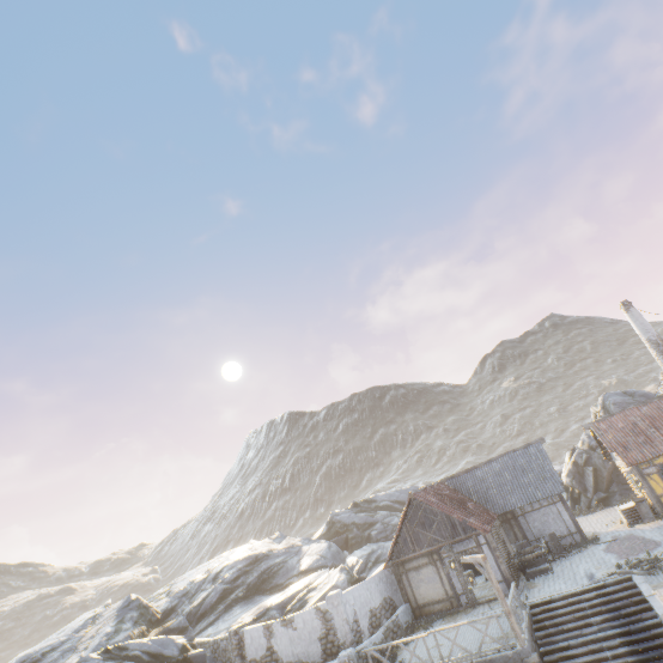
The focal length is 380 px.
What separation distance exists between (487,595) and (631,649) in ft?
24.9

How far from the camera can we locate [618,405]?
99.4 ft

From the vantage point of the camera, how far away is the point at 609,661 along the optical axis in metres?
13.5

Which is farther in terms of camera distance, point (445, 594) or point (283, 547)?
point (283, 547)

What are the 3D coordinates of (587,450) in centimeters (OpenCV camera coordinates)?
(2150, 1012, 3136)

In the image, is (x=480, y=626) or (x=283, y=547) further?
(x=283, y=547)

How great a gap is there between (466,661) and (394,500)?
28.0 meters

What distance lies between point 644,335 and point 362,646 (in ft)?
82.6

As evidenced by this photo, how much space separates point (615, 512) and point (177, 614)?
31941 millimetres

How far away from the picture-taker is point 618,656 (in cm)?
1350

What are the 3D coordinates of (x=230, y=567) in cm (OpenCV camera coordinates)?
(-820, 1955, 3171)

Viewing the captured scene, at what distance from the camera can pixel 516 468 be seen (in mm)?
25091

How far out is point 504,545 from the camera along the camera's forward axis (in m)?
21.5

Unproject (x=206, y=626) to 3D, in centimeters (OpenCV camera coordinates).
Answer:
(-824, 1975, 2576)

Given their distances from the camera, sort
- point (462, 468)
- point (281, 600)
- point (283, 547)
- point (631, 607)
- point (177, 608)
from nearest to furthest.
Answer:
1. point (631, 607)
2. point (281, 600)
3. point (177, 608)
4. point (283, 547)
5. point (462, 468)

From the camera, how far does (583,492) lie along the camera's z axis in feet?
98.6

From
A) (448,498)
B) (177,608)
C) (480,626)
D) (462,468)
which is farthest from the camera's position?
(462,468)

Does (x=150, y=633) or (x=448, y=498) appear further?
(x=150, y=633)

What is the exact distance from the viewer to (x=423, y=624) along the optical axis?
19668mm

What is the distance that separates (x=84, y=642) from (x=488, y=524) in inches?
971

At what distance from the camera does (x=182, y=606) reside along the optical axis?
28.9 metres

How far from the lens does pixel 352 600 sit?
18.5 m

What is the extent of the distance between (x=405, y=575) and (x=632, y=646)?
10.5 m
